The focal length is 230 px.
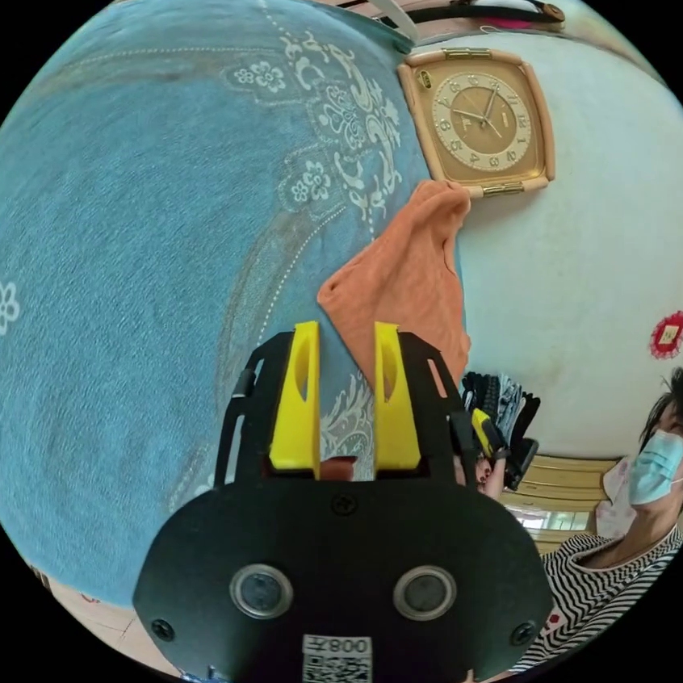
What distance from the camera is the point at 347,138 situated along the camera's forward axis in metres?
0.281

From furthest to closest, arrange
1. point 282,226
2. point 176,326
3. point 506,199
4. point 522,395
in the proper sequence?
point 522,395 > point 506,199 > point 282,226 > point 176,326

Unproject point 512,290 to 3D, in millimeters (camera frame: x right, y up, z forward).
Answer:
(918, 269, 984)

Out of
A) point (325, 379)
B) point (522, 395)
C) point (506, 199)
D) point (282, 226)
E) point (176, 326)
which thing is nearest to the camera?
point (176, 326)

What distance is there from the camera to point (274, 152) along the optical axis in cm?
19.1

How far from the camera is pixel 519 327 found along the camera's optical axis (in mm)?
1099

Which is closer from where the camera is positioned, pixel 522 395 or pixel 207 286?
pixel 207 286

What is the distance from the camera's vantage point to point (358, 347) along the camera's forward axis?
1.082 ft

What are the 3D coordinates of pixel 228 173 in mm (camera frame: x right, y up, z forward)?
(-107, 156, 160)

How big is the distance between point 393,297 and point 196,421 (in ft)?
1.055

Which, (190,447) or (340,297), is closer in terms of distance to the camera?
(190,447)

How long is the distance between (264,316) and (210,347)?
2.54 inches

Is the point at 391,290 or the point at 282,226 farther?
the point at 391,290

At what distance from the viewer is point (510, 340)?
1193mm

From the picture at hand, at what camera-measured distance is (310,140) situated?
8.88 inches

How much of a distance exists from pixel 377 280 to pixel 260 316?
0.575ft

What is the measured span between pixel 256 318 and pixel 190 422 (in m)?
0.117

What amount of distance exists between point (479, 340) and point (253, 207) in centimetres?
153.8

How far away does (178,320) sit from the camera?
15.4cm

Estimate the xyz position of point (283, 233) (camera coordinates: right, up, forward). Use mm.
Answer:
(-64, 118, 227)

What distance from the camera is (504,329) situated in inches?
46.23

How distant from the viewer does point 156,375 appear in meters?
0.141

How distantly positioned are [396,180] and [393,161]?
0.051m
